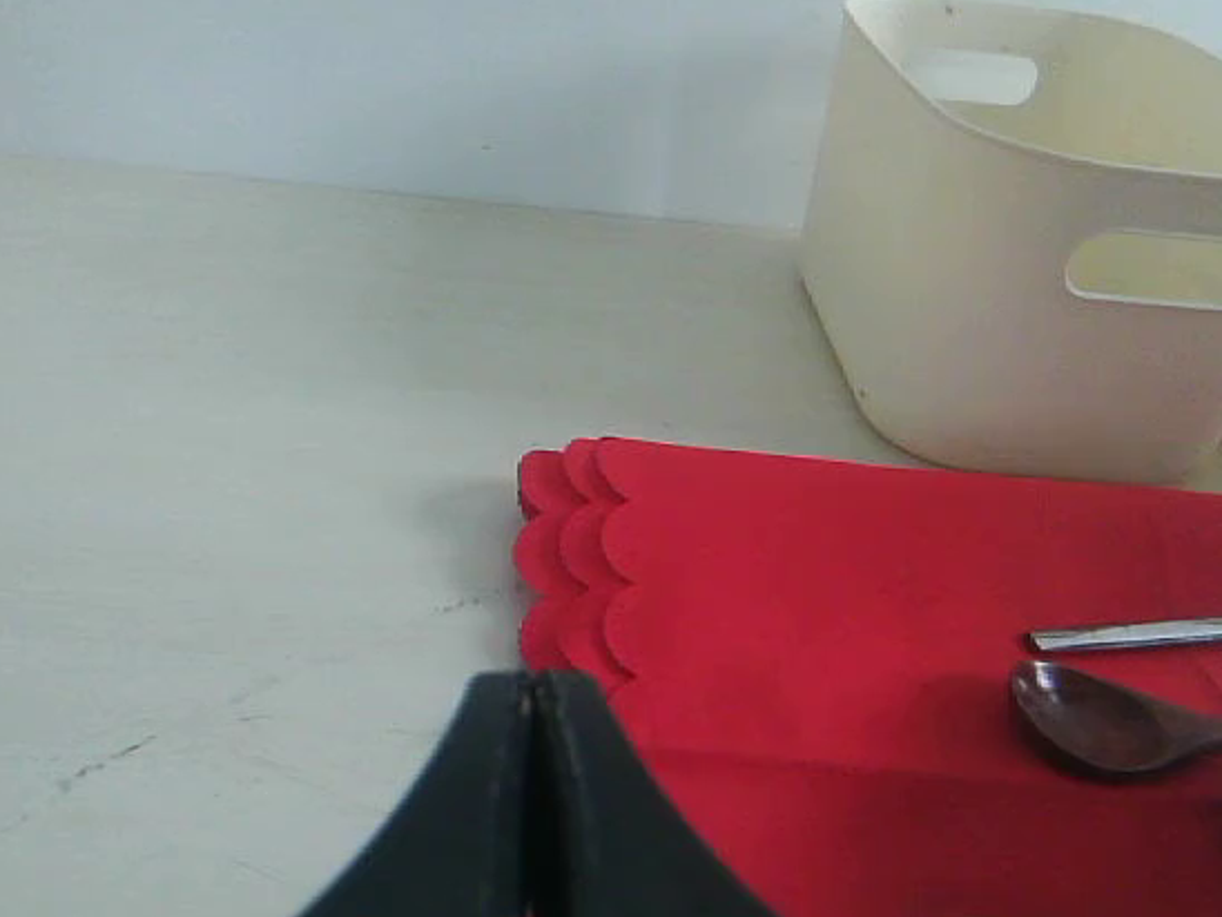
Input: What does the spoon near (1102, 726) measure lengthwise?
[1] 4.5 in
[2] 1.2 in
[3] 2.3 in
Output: 3
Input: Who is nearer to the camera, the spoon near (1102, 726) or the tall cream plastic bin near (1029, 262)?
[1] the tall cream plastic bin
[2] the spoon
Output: 2
